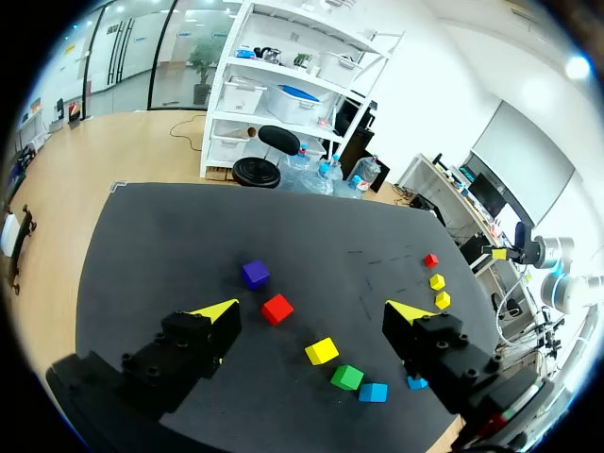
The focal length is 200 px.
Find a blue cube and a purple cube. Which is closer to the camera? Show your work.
Blue cube: at (372, 392), depth ≈ 20.3 cm
Purple cube: at (255, 274), depth ≈ 26.9 cm
Compare the depths: 20.3 < 26.9
Closer to the camera: blue cube
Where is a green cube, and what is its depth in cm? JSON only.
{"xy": [346, 377], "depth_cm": 21.1}
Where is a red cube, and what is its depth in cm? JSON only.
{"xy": [277, 309], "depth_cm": 24.8}
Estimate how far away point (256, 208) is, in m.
0.394
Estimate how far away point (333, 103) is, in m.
1.663
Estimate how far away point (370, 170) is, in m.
1.971
